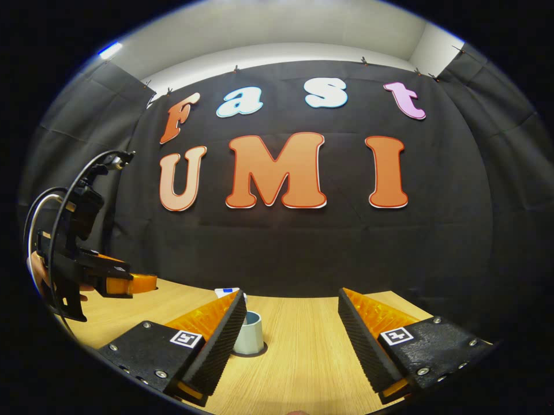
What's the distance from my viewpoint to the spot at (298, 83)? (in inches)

26.2 in.

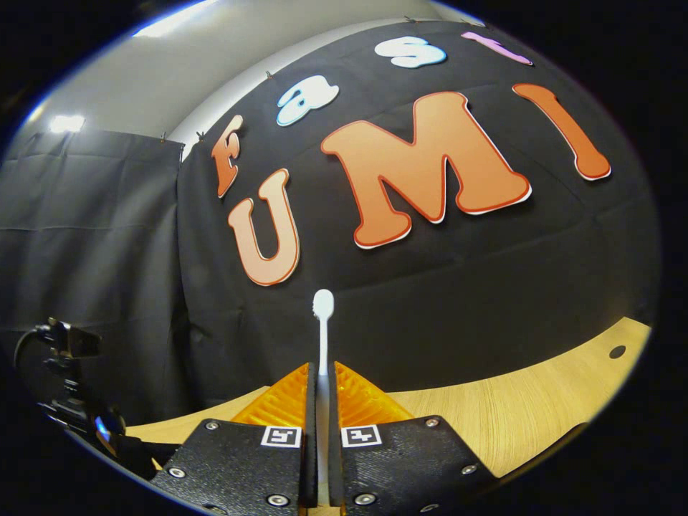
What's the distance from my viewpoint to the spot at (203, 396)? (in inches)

22.8 in.

